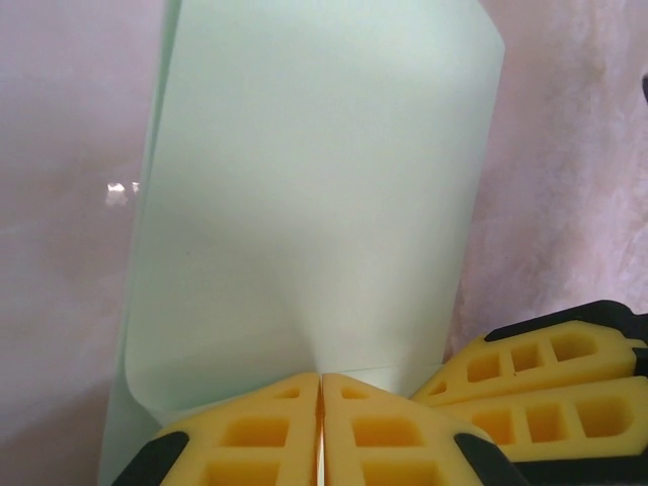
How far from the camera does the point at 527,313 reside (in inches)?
6.21

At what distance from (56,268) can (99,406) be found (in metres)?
0.025

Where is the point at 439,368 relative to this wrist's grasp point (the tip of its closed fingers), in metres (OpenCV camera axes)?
(0.038, 0.004, 0.033)

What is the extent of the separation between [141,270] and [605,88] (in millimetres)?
199

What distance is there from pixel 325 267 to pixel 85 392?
0.052 metres

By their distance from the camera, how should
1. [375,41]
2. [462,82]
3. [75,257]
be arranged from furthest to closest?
[462,82] > [375,41] > [75,257]

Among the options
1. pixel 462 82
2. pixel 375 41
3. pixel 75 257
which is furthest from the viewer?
pixel 462 82

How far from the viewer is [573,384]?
0.094 m

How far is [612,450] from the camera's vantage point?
0.074m

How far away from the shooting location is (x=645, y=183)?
0.224 m

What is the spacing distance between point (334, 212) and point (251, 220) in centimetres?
2.1

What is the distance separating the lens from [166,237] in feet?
0.225

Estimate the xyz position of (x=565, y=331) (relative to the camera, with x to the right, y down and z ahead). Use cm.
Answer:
(6.7, 2.3, 10.7)

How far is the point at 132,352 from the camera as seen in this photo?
0.068 m

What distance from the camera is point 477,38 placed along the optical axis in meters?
0.111

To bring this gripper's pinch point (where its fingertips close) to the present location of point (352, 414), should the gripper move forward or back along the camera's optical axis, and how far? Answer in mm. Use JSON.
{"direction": "back", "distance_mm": 23}

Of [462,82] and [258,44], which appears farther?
[462,82]

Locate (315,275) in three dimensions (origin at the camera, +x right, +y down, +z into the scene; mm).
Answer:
(0, 7, 90)

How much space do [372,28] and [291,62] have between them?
0.94 inches

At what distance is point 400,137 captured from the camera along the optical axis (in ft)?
0.325

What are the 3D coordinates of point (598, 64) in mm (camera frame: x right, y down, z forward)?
(116, -75, 162)

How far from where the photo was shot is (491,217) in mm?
131

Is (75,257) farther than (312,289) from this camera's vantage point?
No

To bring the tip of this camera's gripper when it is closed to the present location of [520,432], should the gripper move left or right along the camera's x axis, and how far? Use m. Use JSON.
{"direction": "right", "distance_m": 0.044}

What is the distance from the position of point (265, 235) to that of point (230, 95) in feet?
0.089

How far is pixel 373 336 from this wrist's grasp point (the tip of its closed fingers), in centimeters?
2.1

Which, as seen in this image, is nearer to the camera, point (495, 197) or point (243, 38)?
point (243, 38)
